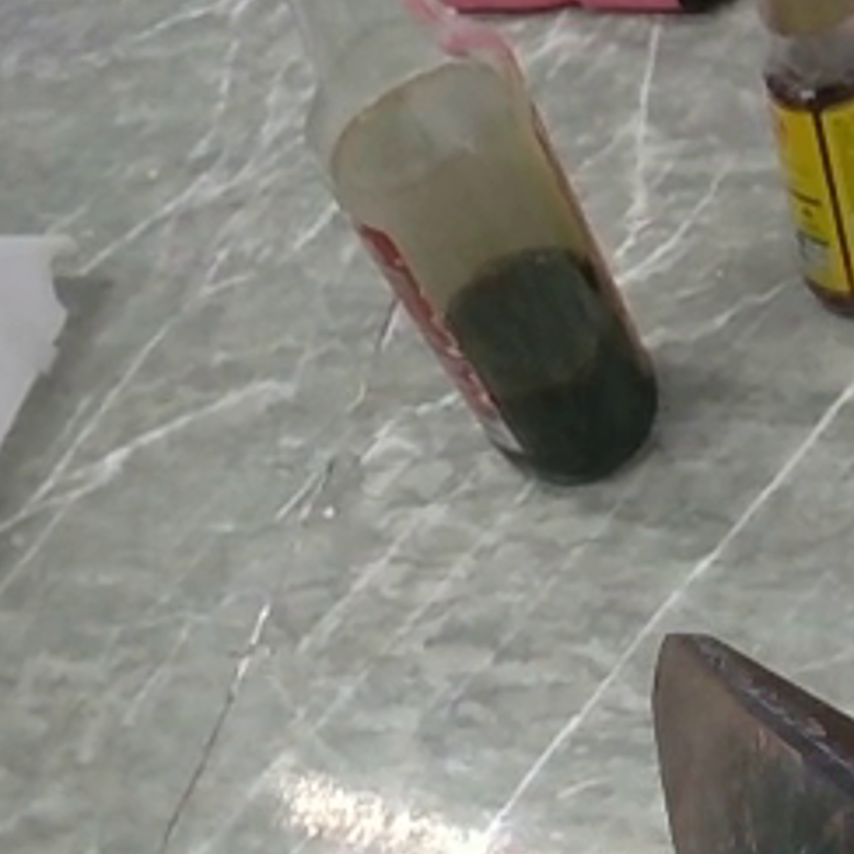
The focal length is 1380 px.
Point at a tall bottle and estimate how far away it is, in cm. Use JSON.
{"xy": [428, 138], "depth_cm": 37.4}
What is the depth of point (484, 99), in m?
0.37
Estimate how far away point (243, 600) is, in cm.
54.7
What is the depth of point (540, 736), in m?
0.46
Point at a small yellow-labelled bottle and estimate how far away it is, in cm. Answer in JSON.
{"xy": [831, 68], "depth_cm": 40.0}
